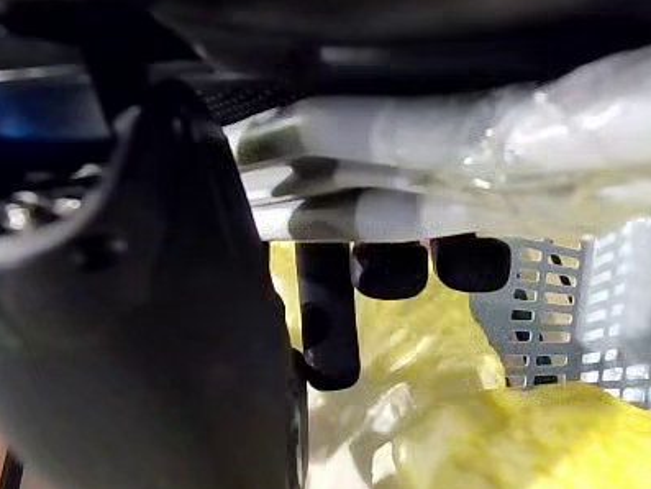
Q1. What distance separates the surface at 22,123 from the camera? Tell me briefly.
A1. Close to 5.2 cm.

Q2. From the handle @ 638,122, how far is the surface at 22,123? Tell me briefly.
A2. My estimate is 6.1 cm.

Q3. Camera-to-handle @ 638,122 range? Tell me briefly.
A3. Depth: 4.6 cm.

